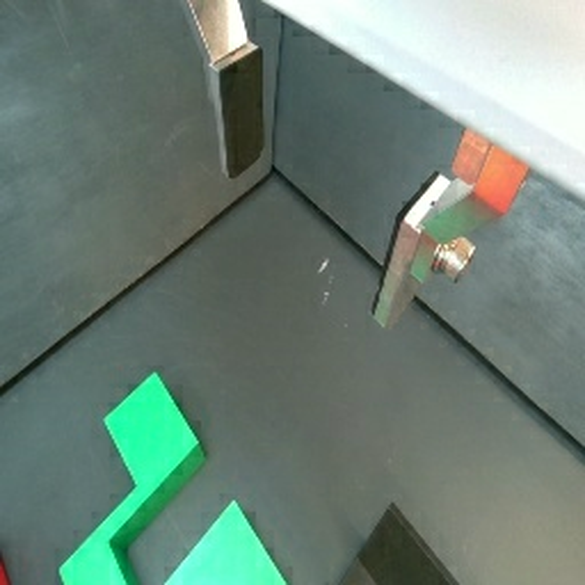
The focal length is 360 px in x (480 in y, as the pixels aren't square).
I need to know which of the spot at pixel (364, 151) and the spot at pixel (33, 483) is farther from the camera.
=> the spot at pixel (364, 151)
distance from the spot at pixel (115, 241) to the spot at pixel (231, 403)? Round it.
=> about 17 cm
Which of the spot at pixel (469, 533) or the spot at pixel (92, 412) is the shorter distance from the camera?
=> the spot at pixel (469, 533)
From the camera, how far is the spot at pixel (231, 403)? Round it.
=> about 31 cm
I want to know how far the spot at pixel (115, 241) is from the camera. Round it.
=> about 34 cm
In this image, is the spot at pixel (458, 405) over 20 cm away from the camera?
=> yes
